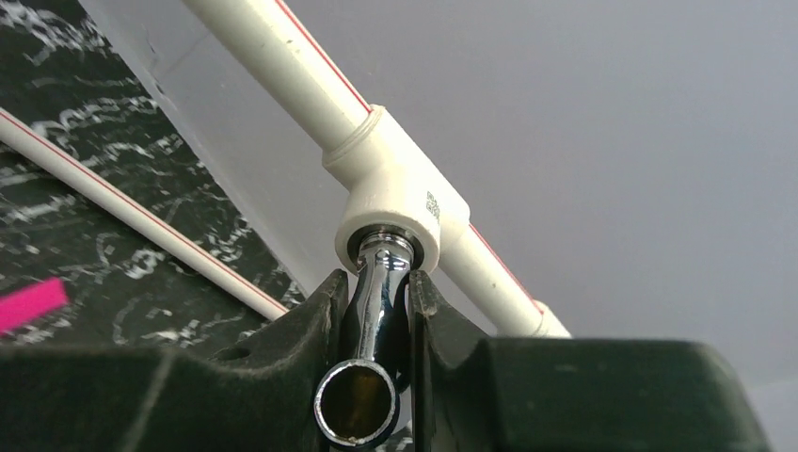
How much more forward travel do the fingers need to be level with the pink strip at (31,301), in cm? ~9.9cm
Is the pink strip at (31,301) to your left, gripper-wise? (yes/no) yes
